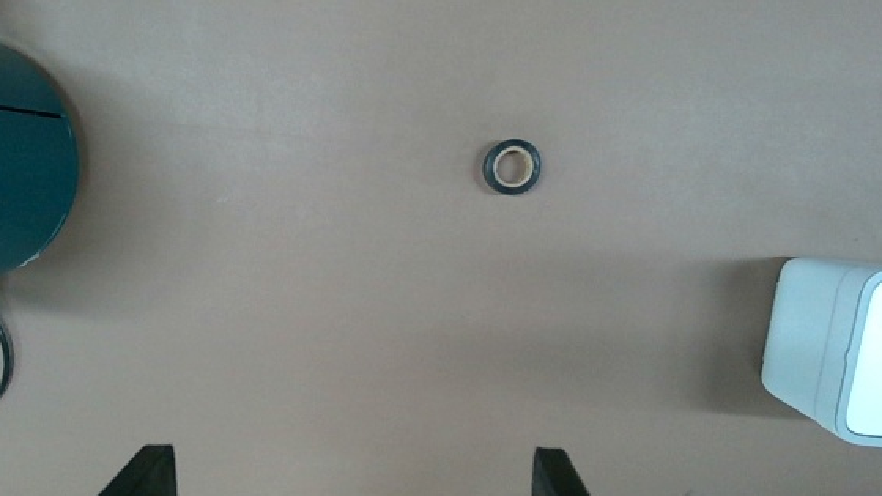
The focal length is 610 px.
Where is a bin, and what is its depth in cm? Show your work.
Position in the image: (829, 366)
Endpoints: (826, 260), (826, 429)
Size in pixels = 429 - 260 = 169 px
Physical size ~ 14.9 cm
Depth = focal length * physical size / size in pixels = 610 * 14.9 / 169 = 53.8 cm
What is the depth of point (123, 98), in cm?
58.7
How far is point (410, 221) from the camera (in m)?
0.60
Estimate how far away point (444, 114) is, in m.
0.59
